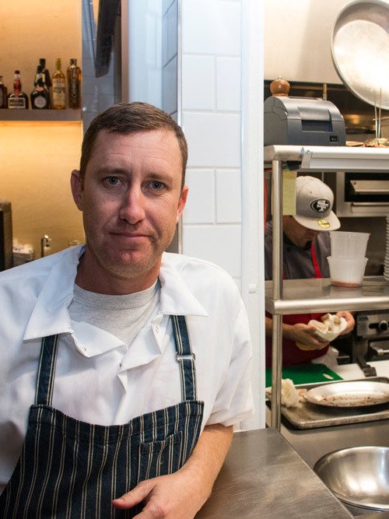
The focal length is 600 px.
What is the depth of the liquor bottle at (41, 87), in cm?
411.3
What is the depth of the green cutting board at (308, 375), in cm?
285.2
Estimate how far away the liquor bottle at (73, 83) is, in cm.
416.8
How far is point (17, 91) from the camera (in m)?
4.035
